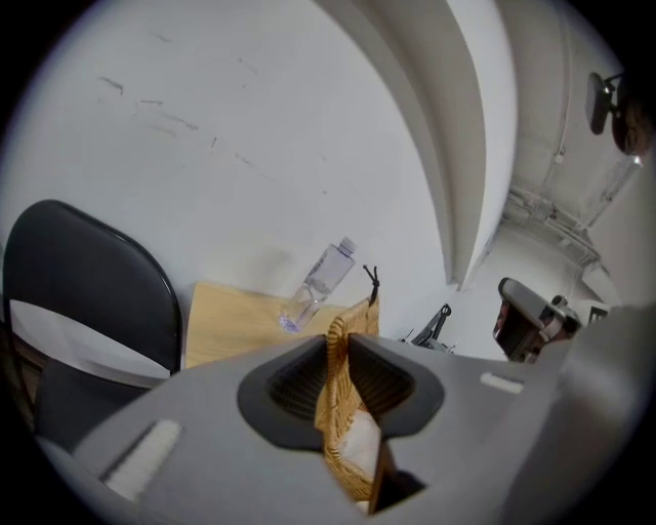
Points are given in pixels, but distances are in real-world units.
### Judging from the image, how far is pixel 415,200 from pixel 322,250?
15.4 inches

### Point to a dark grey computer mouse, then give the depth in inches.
dark grey computer mouse not visible

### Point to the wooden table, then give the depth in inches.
231,322, 9.3 inches

